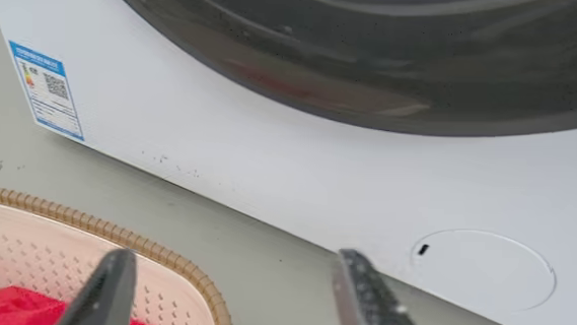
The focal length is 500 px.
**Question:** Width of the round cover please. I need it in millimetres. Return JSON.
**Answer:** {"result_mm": 120}

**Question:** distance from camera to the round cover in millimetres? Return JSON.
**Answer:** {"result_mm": 434}

